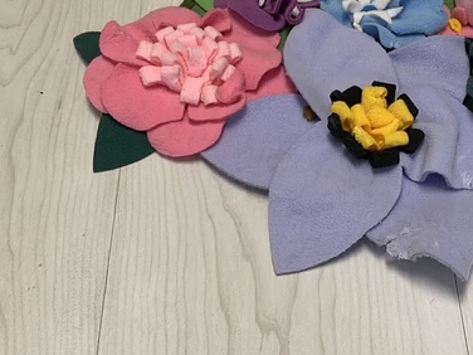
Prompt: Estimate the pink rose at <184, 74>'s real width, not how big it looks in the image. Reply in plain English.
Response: The pink rose at <184, 74> has a width of 16.9 centimetres.

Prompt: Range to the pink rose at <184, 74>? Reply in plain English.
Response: From the viewpoint of this photo, the pink rose at <184, 74> is 100.4 centimetres away.

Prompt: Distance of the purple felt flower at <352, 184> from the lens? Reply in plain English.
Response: The camera's distance to the purple felt flower at <352, 184> comes out to 95.4 centimetres.

